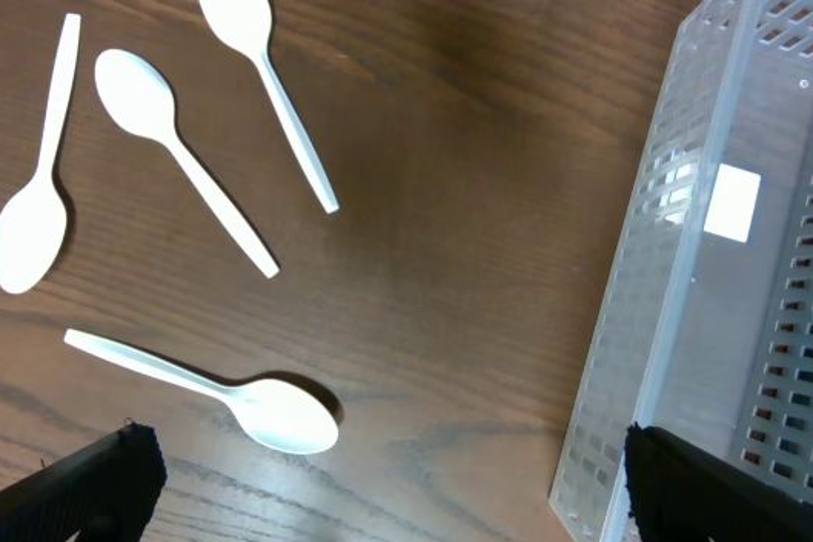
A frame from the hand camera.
gripper centering move for the white plastic spoon seen at [242, 33]:
Left: 87 mm / up: 73 mm.
side offset from the fingertips to the white basket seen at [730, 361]:
Right: 214 mm.
the white plastic spoon seen at [242, 33] approach-axis distance ahead of gripper:
259 mm.
